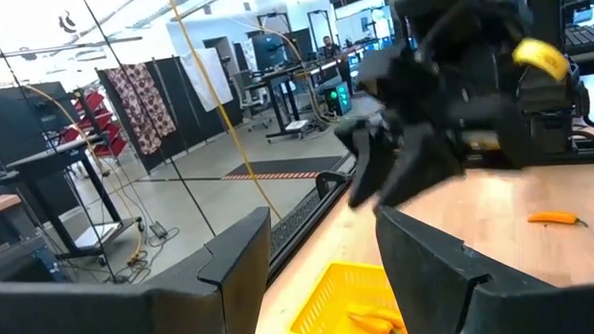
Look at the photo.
How far does the point at <228, 207> lie from the point of view of this shot?
A: 6.9 metres B: 1.9 metres C: 2.9 metres D: 4.5 metres
C
Which is the far one, the point at <140, 52> or the point at <502, 156>?
A: the point at <502, 156> B: the point at <140, 52>
B
Does the point at <324, 28> fall at a range of less than 7.8 metres from the camera?
A: Yes B: No
A
Tell me the distance from the camera to the point at <219, 16>.
A: 5.0 metres B: 7.3 metres
A
What is the direct line distance between the point at <324, 28> and the point at <219, 16>?
A: 6.0 metres B: 1.7 metres C: 0.9 metres D: 3.2 metres
B
How far is the point at <502, 156> located from the point at <140, 52>?
A: 3.2 metres B: 18.6 metres C: 5.8 metres D: 10.4 metres
C
I'd like the distance from the camera to the point at <86, 18>.
A: 9.0 metres B: 2.2 metres C: 4.5 metres
C
Camera distance of the point at <218, 156>?
A: 10.0 metres B: 4.7 metres C: 2.2 metres D: 21.2 metres
B
